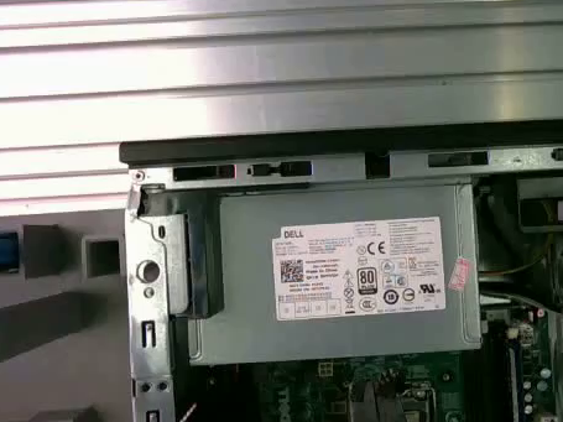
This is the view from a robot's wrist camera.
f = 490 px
The maximum extent of the white label at pixel (368, 266) is roughly 8cm.
The estimated width of the white label at pixel (368, 266) is 4cm.
The distance from the camera to the white label at pixel (368, 266) is 22cm.
